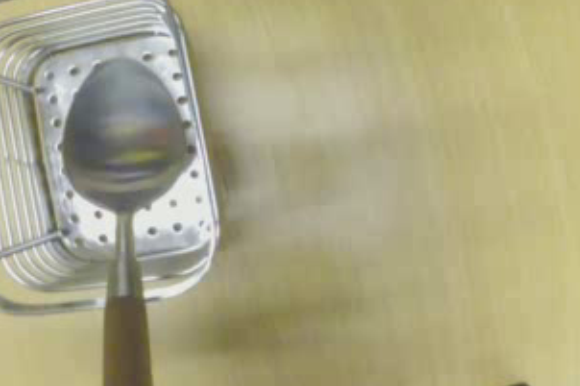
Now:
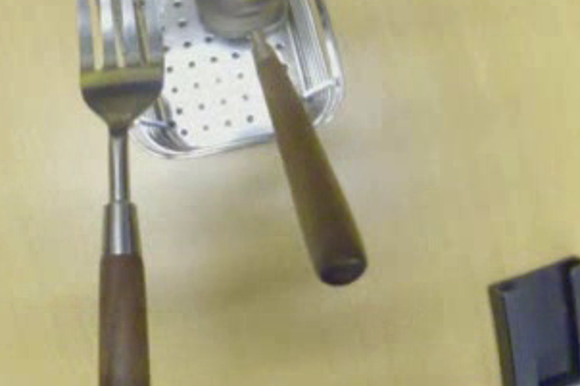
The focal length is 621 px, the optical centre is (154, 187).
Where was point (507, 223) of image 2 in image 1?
[448, 342]
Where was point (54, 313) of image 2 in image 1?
out of view
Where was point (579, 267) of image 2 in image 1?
out of view
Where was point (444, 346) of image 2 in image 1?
out of view
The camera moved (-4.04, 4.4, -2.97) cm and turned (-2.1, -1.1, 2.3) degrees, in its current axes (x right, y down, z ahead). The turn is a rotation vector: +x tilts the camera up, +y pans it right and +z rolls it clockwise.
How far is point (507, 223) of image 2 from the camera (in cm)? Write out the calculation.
Match in image 1: (448, 342)
Lens distortion: too large to triangulate
Depth by eye: about 27.4 cm
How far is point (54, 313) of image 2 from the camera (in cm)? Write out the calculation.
Match in image 1: out of view, so can't triangulate
Depth by eye: about 31.8 cm
